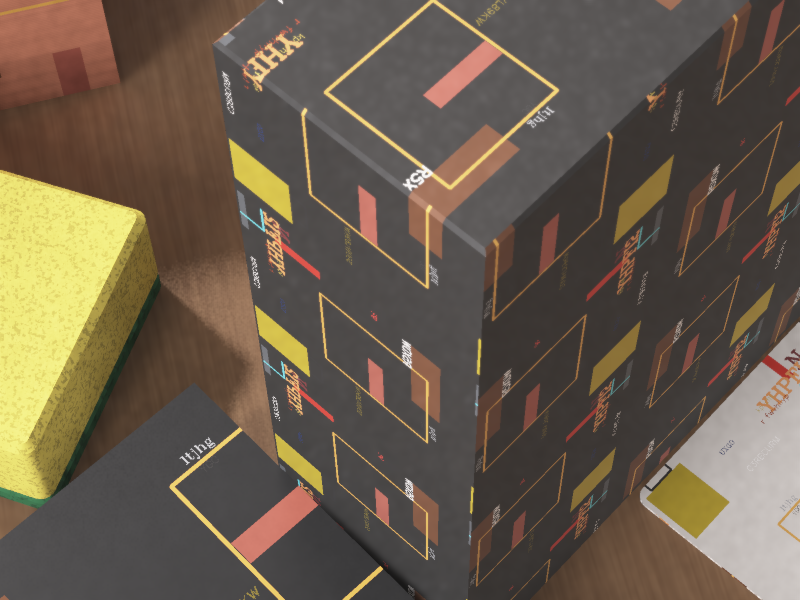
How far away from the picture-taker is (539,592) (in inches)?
18.57

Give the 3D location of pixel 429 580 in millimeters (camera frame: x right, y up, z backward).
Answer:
(7, -63, -433)

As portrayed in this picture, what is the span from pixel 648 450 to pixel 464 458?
117mm

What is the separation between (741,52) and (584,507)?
155 mm

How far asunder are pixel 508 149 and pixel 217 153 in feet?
0.801

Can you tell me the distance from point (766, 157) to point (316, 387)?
103mm

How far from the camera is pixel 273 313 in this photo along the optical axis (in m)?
0.386

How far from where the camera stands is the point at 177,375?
50.3 cm

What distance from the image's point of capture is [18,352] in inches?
18.36

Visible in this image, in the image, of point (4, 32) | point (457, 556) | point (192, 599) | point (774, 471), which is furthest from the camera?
point (4, 32)

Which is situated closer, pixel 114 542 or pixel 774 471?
pixel 114 542

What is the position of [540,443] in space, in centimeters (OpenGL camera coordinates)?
(2.8, -2.9, -38.8)

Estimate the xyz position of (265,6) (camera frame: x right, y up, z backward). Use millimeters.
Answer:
(-22, 49, -319)

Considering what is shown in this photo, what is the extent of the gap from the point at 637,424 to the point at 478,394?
115 mm

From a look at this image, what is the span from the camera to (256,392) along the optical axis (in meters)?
0.500

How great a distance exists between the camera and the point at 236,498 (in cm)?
45.5

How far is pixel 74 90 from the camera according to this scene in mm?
547

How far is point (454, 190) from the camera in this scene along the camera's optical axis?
0.301 metres

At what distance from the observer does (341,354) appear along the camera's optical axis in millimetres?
373

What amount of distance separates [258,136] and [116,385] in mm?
187

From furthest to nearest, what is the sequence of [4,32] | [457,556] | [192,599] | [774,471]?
1. [4,32]
2. [774,471]
3. [192,599]
4. [457,556]

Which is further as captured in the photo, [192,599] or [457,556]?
[192,599]

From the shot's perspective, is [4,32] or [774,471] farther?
[4,32]
